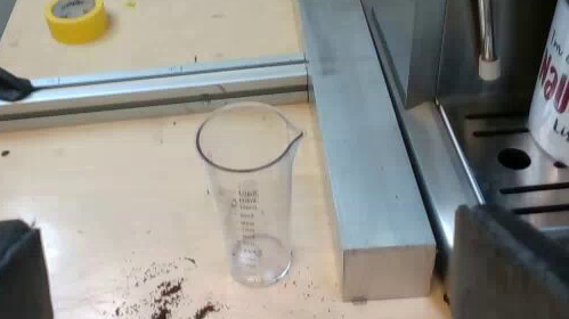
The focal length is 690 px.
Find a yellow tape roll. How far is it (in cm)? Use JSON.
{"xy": [76, 18], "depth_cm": 62.9}
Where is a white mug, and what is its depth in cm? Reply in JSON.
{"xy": [558, 113], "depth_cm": 39.1}
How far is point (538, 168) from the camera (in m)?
0.40
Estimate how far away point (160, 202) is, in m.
0.49
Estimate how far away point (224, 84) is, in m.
0.54
